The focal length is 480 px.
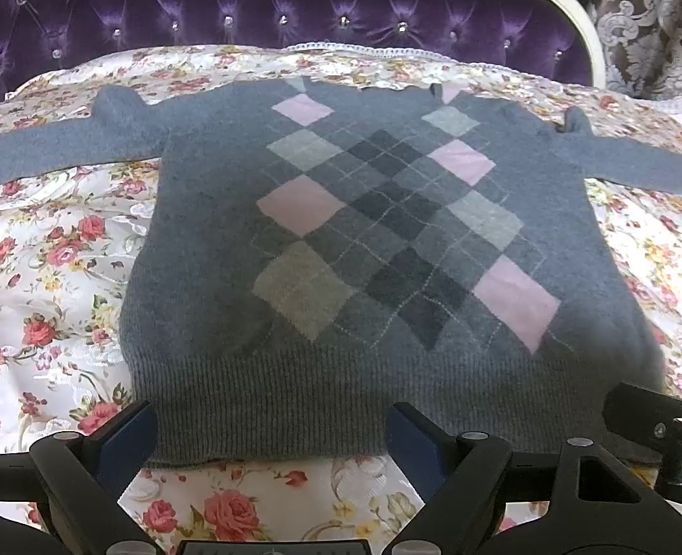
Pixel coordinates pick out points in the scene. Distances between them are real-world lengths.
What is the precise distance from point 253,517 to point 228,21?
0.751m

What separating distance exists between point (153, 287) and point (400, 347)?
0.147 m

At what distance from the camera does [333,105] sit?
0.509 metres

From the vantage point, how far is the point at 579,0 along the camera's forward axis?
70.7 cm

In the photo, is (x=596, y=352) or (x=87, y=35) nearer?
(x=596, y=352)

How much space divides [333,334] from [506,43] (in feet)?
2.276

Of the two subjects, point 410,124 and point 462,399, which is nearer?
point 462,399

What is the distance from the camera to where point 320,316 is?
0.864 feet

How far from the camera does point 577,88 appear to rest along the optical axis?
70.7cm

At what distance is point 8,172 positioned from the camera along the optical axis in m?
0.382

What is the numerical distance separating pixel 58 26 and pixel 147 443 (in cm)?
79.2

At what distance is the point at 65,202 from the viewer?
349 mm

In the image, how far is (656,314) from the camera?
0.315 meters

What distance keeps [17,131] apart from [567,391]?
1.873ft

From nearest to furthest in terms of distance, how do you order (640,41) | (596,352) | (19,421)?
(19,421), (596,352), (640,41)

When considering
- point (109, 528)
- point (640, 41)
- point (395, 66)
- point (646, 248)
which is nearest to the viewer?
point (109, 528)

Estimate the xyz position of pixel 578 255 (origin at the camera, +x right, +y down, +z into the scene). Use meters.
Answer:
(0.185, -0.018, 0.343)

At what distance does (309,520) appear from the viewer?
0.187 meters

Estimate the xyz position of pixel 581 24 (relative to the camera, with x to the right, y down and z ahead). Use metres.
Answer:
(0.448, -0.452, 0.709)

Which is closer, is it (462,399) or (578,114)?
(462,399)

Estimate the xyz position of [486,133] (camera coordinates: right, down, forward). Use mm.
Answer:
(159, -153, 487)

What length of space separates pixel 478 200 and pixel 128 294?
276 millimetres

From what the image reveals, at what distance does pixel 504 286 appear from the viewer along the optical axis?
0.296m
